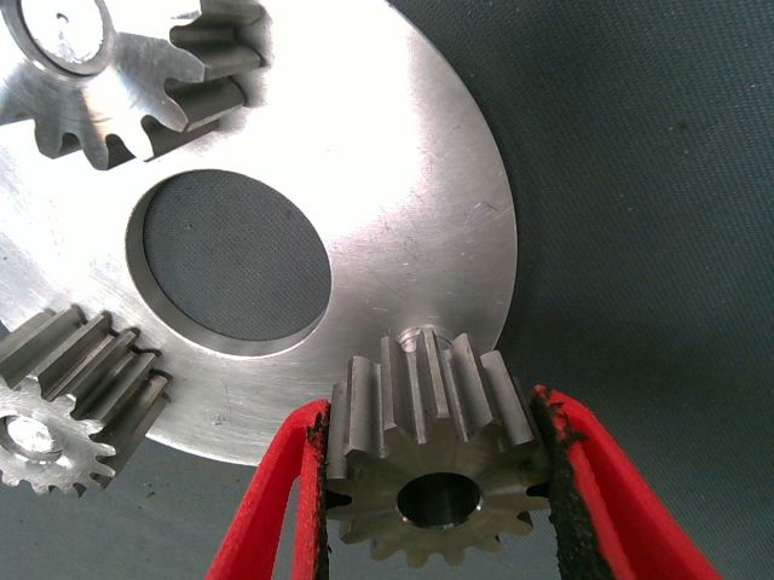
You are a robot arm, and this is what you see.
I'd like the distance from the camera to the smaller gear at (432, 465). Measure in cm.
8.0cm

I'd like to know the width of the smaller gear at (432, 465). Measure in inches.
1.5in

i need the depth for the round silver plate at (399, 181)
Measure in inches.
4.0in

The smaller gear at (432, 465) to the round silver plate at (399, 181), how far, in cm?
5.8cm

